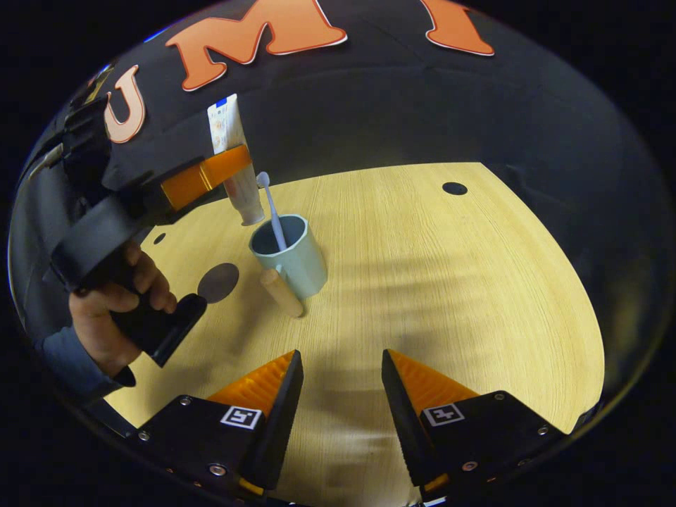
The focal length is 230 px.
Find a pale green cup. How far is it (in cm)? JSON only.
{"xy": [298, 263], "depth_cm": 25.7}
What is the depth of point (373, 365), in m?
0.225
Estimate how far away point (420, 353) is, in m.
0.221
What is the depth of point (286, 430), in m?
0.087
